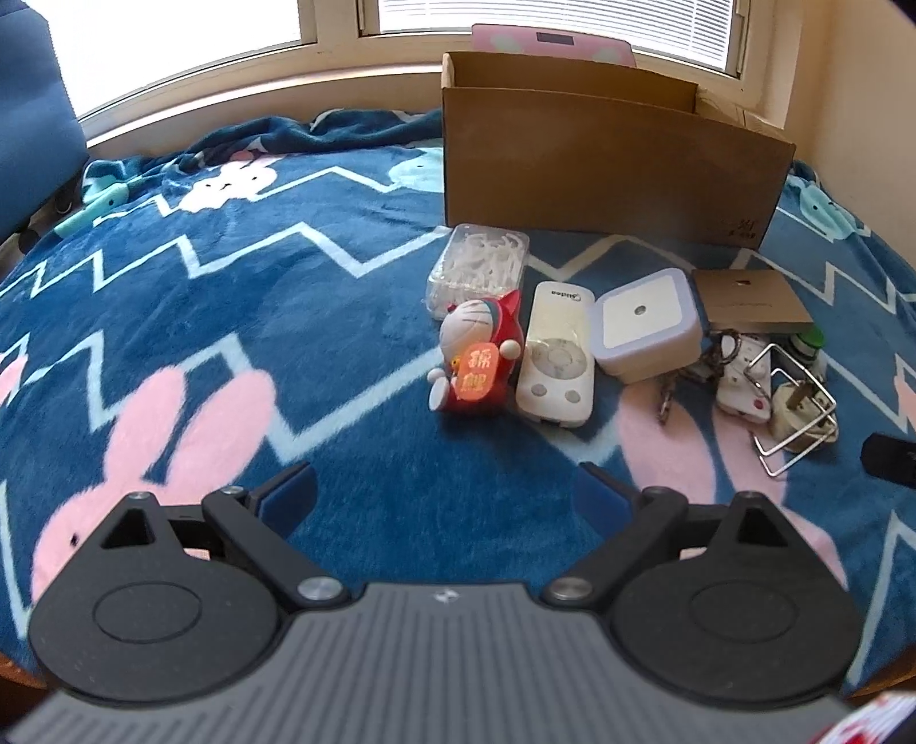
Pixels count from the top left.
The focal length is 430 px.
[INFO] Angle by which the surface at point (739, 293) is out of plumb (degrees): 73
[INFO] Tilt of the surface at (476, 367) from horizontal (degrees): 26
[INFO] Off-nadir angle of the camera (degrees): 42
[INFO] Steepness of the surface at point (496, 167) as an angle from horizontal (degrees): 86
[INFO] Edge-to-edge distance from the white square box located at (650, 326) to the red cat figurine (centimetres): 4.4
